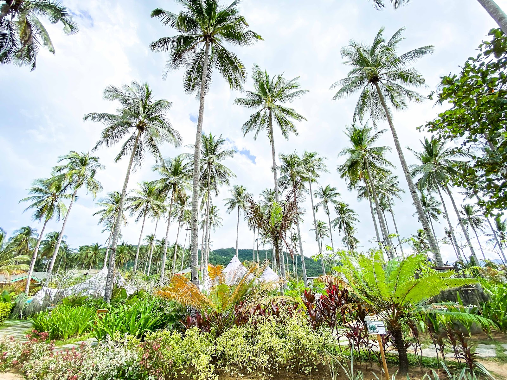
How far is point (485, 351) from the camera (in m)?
4.012
